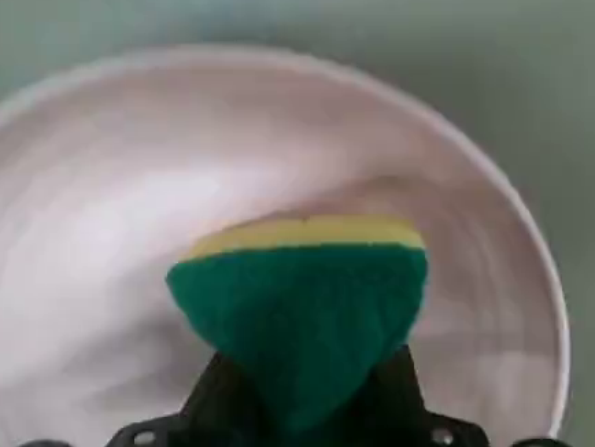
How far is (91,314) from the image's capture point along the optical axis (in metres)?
0.17

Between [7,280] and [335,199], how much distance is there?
9.9cm

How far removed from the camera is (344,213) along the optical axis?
0.15m

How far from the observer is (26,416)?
0.18 metres

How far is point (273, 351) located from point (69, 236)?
0.248 ft

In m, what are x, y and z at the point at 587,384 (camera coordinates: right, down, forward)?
(0.104, 0.058, 0.183)

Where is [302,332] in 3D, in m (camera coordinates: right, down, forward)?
(0.001, 0.025, 0.125)

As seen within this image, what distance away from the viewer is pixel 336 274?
123mm

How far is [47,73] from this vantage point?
15.0cm

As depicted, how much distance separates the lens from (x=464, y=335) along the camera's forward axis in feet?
0.56

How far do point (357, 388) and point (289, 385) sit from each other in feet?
0.05

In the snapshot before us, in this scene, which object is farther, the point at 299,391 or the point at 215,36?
the point at 215,36

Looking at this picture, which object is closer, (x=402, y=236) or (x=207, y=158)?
(x=402, y=236)

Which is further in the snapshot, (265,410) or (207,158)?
(207,158)

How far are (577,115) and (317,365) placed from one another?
108 millimetres

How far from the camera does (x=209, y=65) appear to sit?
0.425ft

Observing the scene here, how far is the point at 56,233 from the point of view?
6.34 inches
